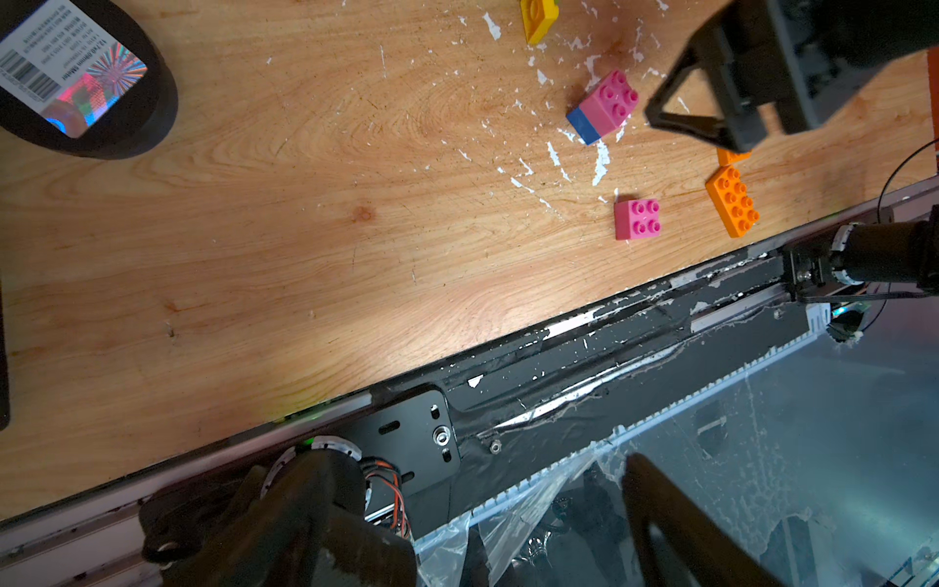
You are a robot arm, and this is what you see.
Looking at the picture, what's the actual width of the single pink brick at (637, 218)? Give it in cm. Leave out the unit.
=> 3.6
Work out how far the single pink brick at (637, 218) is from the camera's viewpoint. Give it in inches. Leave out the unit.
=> 11.2
